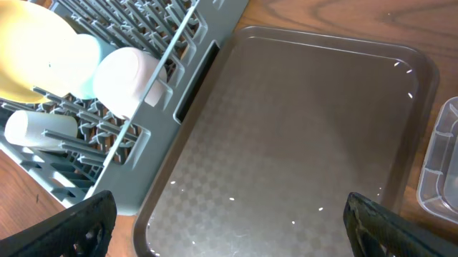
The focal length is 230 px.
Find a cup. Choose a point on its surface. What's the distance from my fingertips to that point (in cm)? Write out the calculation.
Where the fingertips would meet: at (226, 212), depth ≈ 9.5 cm
Cup: at (27, 122), depth ≈ 37.6 cm
Ahead = object depth - fingertip depth = 37.6 - 9.5 = 28.1 cm
Right of the fingertips ≈ -32.6 cm
Down from the fingertips ≈ -4.3 cm
Straight-line distance = √(ahead² + right² + down²) = √(28.1² + (-32.6)² + (-4.3)²) = 43.3 cm
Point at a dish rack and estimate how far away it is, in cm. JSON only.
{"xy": [109, 160], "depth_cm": 29.3}
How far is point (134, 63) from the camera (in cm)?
34.5
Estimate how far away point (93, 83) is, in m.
0.36
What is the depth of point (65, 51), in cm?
40.0
